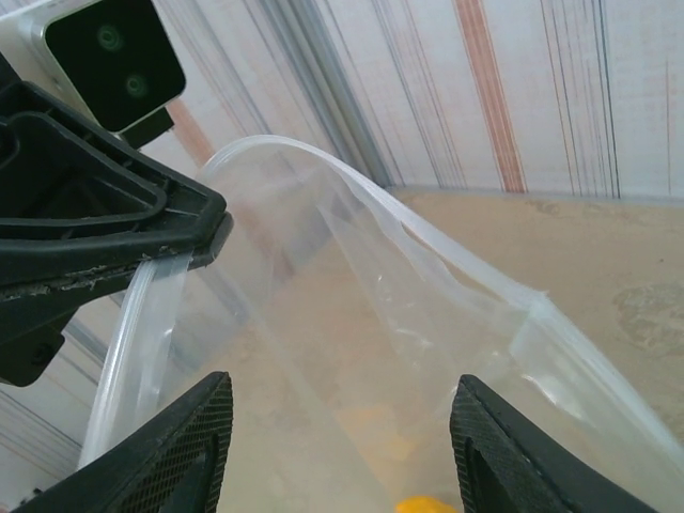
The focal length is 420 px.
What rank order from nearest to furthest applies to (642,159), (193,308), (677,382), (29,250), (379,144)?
(29,250) → (677,382) → (642,159) → (193,308) → (379,144)

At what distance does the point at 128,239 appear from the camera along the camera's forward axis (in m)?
0.09

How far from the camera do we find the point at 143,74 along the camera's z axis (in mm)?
156

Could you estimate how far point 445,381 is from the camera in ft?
1.37

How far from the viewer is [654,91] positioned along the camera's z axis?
1.405ft

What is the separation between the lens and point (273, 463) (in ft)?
1.42

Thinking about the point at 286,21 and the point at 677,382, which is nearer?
the point at 677,382

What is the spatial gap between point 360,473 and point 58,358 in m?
0.45

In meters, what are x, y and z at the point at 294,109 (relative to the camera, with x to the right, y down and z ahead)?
(-0.078, -0.250, 0.728)

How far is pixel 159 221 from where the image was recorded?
0.317ft

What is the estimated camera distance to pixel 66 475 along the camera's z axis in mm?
599

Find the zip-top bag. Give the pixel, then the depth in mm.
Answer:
(406,331), 489 mm

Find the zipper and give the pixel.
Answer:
(460, 259)

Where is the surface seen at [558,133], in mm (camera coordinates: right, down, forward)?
(277, -153, 529)

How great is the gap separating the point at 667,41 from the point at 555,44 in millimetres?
103

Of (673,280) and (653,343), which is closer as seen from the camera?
(653,343)

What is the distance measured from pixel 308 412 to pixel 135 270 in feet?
1.33

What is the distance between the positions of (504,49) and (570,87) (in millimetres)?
89

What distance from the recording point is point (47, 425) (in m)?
0.57
